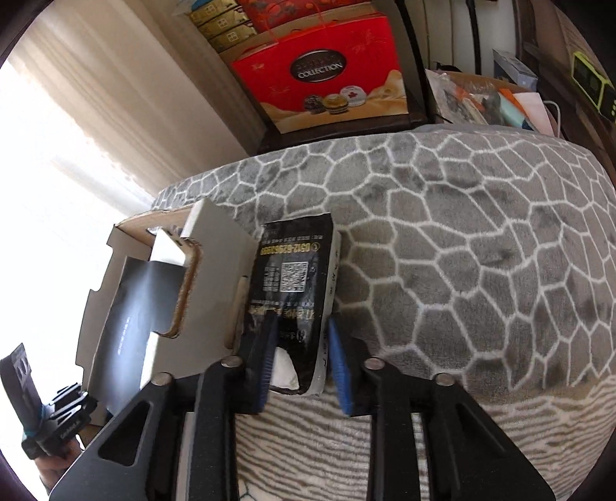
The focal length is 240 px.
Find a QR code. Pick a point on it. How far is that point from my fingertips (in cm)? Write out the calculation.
Where the fingertips would meet: pixel (304, 321), depth ≈ 12.9 cm
QR code: pixel (292, 285), depth ≈ 12.5 cm
Forward = object depth - fingertip depth = 12.5 - 12.9 = -0.4 cm
Right of the fingertips ≈ -0.7 cm
Down from the fingertips ≈ -2.1 cm
Straight-line distance = √(forward² + right² + down²) = √((-0.4)² + (-0.7)² + (-2.1)²) = 2.2 cm
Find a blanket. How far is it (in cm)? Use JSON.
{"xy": [462, 239], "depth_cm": 12.0}
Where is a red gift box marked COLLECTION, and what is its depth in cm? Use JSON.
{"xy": [327, 77], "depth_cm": 38.3}
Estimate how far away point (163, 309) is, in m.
0.145
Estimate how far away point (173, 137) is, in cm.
34.2
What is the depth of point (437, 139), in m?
0.153
